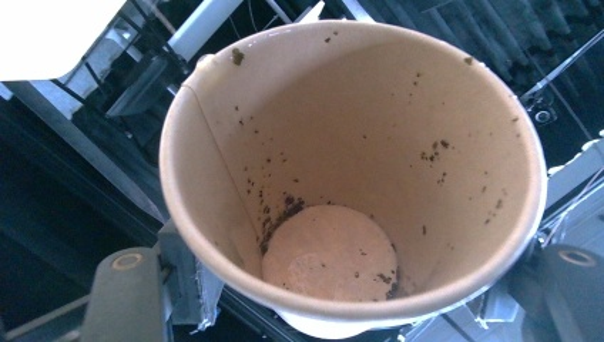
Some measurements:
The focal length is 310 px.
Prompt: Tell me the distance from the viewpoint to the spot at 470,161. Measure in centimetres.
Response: 7.5

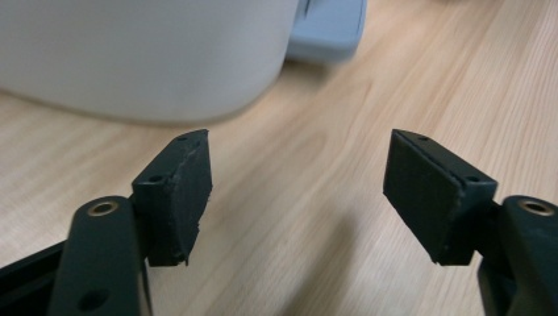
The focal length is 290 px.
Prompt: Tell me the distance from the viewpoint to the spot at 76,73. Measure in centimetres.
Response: 10.6

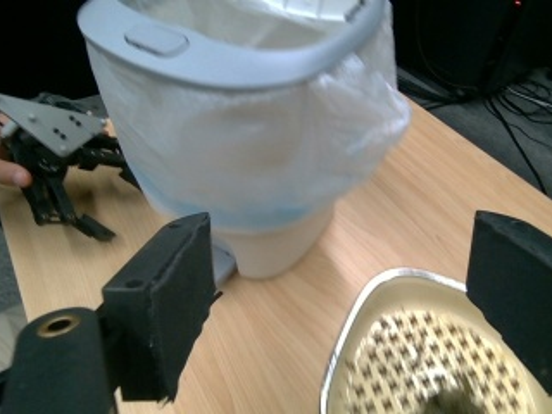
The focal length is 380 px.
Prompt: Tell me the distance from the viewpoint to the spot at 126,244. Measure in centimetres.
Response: 43.5

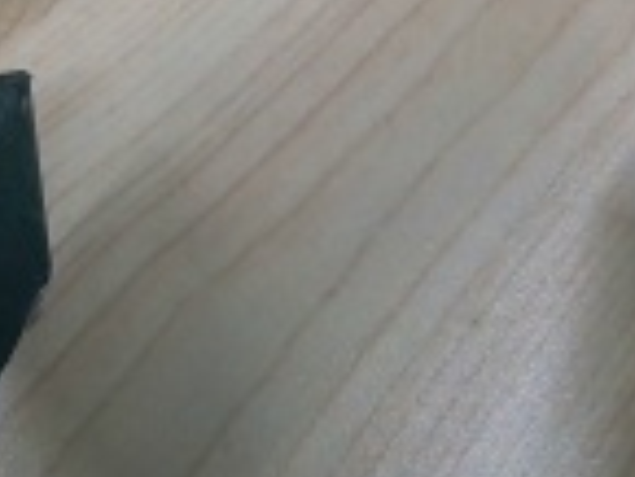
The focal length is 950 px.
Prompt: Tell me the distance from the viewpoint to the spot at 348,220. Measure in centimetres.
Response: 10.9

